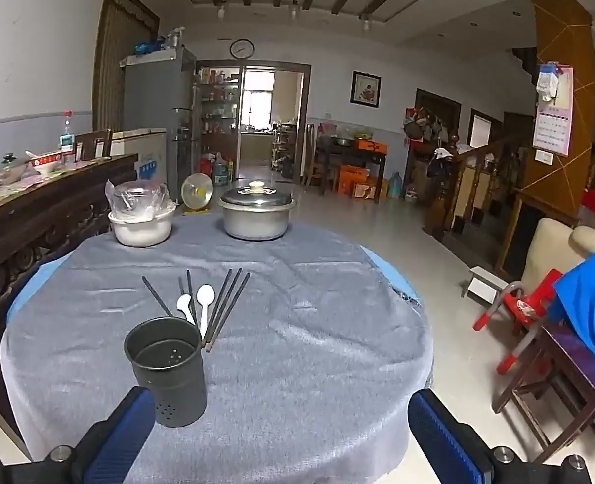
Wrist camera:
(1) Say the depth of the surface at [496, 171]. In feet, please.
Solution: 9.8ft
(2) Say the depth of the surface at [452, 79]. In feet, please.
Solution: 14.6ft
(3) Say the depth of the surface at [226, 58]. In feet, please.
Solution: 13.6ft
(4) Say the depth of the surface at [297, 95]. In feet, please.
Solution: 15.6ft
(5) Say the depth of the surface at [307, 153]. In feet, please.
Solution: 16.0ft
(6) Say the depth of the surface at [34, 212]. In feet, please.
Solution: 1.7ft
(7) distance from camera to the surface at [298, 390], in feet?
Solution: 1.1ft
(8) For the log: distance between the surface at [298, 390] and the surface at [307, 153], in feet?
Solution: 15.8ft
